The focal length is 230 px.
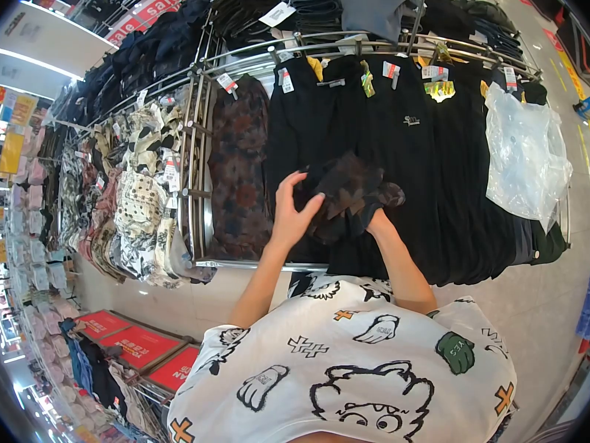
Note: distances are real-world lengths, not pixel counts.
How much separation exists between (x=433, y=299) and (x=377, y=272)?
7.76 inches

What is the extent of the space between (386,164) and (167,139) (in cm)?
75.1

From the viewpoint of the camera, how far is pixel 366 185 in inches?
16.24

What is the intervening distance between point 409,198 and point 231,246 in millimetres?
590

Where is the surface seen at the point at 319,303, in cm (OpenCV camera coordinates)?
(4.5, 15.1, 39.7)

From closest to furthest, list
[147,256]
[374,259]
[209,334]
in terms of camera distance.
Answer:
[209,334] < [374,259] < [147,256]

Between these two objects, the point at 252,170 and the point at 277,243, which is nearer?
the point at 277,243

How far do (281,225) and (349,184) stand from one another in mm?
147

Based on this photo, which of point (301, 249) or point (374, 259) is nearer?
point (374, 259)

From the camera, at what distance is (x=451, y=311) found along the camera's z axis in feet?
0.990

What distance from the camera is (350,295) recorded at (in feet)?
1.407

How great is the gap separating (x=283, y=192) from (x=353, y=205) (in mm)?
136

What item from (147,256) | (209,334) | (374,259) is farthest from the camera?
(147,256)

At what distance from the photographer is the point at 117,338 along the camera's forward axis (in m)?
1.336

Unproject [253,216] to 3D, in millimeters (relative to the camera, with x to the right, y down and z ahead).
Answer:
(-139, -17, 748)

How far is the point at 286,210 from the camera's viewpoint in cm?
42.7

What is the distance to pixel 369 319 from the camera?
13.36 inches

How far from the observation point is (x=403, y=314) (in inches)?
12.62

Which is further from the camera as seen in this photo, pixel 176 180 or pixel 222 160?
pixel 222 160

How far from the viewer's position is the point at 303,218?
418mm

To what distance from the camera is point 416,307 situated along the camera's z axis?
1.196 ft

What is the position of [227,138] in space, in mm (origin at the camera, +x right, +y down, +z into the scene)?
(-246, -302, 761)

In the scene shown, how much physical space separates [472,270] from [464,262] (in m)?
0.044
